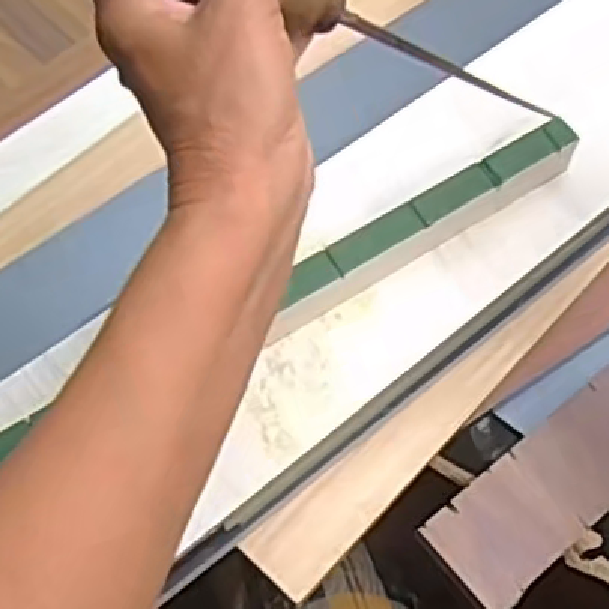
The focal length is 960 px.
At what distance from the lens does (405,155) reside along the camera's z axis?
0.526 m

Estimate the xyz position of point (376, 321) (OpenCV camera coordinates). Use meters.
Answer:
(0.036, 0.008, 0.477)

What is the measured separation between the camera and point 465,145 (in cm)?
51.8

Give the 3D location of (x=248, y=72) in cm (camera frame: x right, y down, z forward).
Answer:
(-1.7, -7.1, 29.6)

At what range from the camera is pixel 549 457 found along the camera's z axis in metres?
0.523

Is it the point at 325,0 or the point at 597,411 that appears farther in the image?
the point at 597,411

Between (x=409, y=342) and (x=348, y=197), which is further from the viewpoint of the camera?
(x=348, y=197)

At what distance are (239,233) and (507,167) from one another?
22.7 cm

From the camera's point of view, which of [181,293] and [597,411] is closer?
[181,293]

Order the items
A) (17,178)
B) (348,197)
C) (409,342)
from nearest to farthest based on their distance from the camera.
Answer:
(409,342), (348,197), (17,178)

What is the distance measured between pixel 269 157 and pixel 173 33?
0.165 feet

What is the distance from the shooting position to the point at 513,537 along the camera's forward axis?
1.641 ft

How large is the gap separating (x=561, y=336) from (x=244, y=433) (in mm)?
203

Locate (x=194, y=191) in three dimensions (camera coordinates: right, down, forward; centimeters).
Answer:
(-3.4, -3.5, 29.7)

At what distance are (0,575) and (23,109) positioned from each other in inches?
17.06

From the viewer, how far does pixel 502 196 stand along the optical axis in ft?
1.577

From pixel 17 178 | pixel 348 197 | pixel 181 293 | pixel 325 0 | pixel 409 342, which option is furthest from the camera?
pixel 17 178

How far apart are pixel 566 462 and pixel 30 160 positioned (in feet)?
1.182

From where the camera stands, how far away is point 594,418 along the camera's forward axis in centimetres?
53.4

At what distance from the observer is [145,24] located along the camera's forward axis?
30.8cm

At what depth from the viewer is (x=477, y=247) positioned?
50.1 centimetres

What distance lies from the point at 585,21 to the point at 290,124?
0.341 metres

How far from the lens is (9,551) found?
0.271 m
